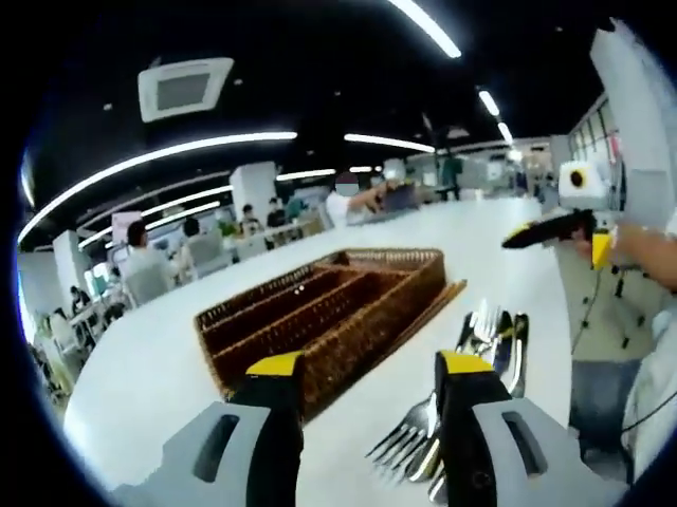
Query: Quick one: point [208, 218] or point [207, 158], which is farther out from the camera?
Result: point [208, 218]
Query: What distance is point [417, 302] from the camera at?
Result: 0.27 meters
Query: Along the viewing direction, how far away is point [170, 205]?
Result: 3.28 meters
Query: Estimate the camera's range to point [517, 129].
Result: 3.46 meters
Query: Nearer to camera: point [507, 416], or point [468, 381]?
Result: point [507, 416]
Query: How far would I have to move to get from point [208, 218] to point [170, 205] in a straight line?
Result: 0.98 meters
